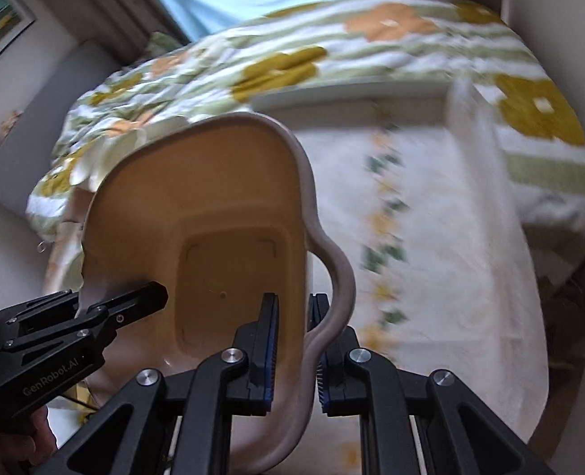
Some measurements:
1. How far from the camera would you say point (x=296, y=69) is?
64.1 cm.
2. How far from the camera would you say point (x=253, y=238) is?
14.0 cm.
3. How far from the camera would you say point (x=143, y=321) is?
13.7 cm.
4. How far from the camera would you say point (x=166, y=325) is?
14.6 cm.
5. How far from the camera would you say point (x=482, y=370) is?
14.9 cm.
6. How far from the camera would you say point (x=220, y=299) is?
14.0 cm.
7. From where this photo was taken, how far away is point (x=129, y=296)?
12.4 cm.
